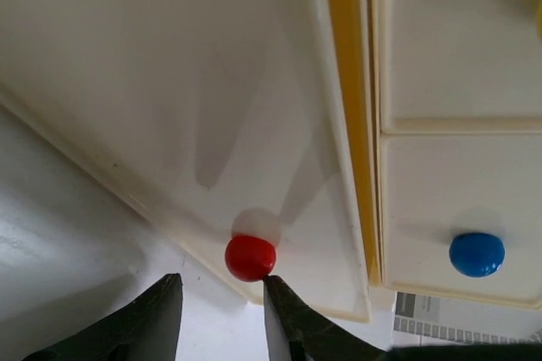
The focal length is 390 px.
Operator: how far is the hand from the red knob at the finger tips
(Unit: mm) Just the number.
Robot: 16
